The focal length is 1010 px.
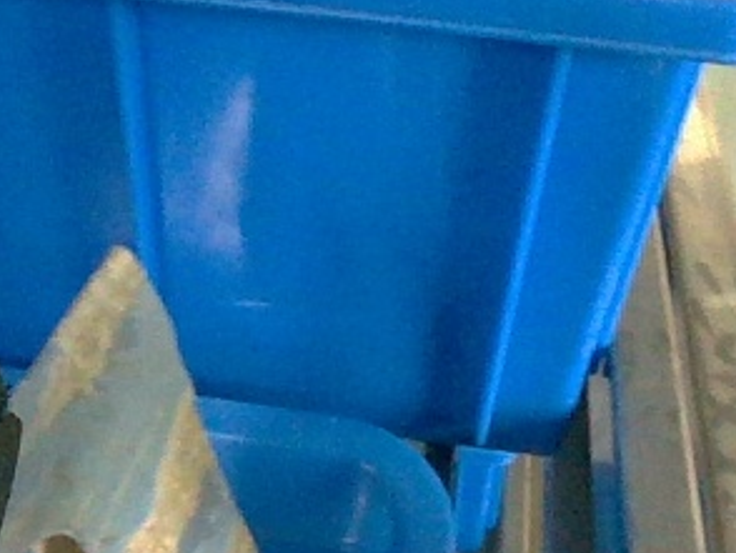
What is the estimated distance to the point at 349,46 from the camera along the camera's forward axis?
0.710 ft

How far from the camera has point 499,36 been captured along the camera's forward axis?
0.668ft

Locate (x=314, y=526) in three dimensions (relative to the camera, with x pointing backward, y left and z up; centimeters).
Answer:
(-29.0, 1.5, -7.0)

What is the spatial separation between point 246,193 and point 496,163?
0.206 feet

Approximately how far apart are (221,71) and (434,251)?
72mm

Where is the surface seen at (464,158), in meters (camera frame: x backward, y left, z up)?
(-0.235, -0.022, 0.028)

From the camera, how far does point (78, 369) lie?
5.59 inches

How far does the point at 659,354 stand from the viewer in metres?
0.32

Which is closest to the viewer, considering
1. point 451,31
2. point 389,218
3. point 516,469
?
point 451,31

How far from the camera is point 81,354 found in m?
0.14

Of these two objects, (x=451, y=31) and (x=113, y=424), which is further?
(x=451, y=31)

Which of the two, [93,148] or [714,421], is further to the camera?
[714,421]

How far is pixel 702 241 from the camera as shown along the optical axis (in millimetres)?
401

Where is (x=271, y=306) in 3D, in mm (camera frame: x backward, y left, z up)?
(-276, 27, -7)

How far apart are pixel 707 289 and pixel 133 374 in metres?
0.28

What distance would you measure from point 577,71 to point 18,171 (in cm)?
14.1

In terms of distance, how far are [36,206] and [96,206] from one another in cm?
1.7

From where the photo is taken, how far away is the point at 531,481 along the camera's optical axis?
12.92 inches

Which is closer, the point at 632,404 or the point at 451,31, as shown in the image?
the point at 451,31

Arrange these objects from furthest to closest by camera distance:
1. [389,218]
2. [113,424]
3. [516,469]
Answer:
1. [516,469]
2. [389,218]
3. [113,424]

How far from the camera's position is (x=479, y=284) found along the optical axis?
263 millimetres

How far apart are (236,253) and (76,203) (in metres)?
0.04

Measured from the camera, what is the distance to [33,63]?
0.23 metres
